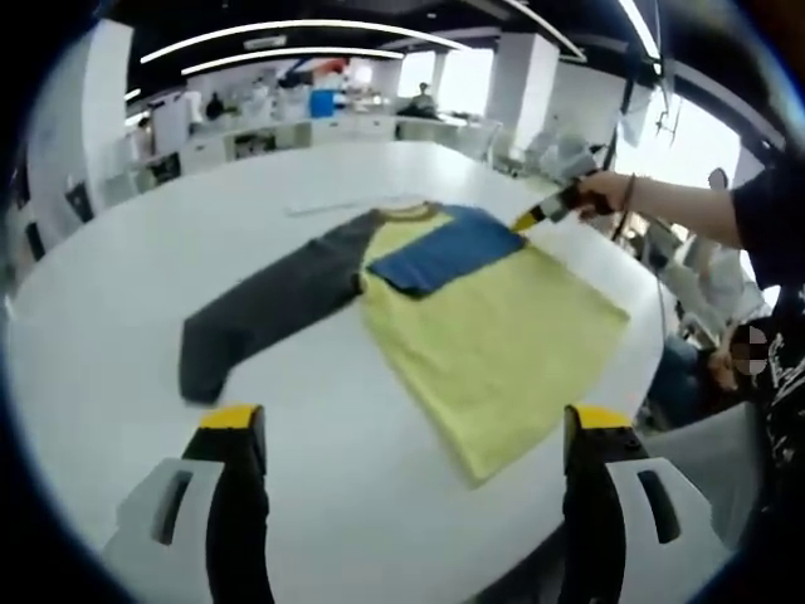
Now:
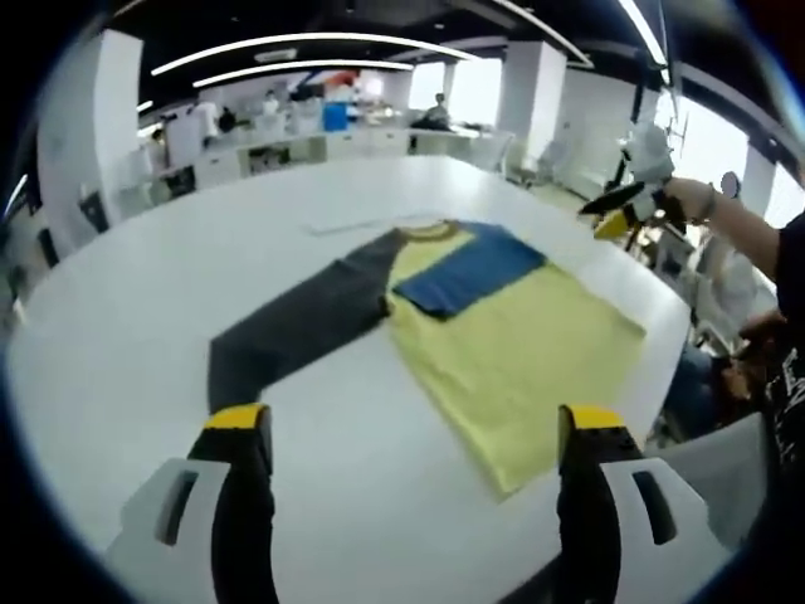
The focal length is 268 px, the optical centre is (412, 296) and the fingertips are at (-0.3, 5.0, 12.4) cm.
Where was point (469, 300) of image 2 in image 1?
[445, 279]
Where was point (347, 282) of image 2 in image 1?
[321, 262]
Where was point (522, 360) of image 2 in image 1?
[499, 341]
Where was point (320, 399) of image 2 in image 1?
[288, 377]
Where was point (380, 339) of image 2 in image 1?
[351, 316]
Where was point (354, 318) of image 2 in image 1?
[326, 298]
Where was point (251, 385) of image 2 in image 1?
[221, 364]
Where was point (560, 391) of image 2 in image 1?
[540, 376]
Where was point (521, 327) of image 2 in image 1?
[498, 308]
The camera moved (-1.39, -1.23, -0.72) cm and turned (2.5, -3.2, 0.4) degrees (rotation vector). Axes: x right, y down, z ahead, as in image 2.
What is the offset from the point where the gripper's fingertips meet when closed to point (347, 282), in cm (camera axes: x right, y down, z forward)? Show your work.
Same point in image 1: (321, 262)
Lens distortion: small
Without the rotation = (321, 262) rotated by (-2.5, 3.2, -0.4) degrees = (338, 275)
Shift in x = 338 - 347 = -9 px, too small to triangulate
Depth by eye ~ 36.0 cm
Right of the camera ~ -8.9 cm
Down from the camera ~ -1.9 cm
Offset = (right, down, depth) - fingertips = (-8.9, -1.9, 36.0) - (-0.3, 5.0, 12.4) = (-8.6, -6.9, 23.6) cm
Between the fingers? no
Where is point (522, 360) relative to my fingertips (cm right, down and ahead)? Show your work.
Same point in image 1: (499, 341)
Lens distortion: small
Without the rotation = (499, 341) rotated by (-2.5, 3.2, -0.4) degrees = (517, 353)
Shift in y = 353 - 360 = -7 px, too small to triangulate
Depth by eye ~ 28.2 cm
Right of the camera ~ 12.6 cm
Down from the camera ~ 7.3 cm
Offset = (right, down, depth) - fingertips = (12.6, 7.3, 28.2) - (-0.3, 5.0, 12.4) = (12.9, 2.3, 15.8) cm
Between the fingers? no
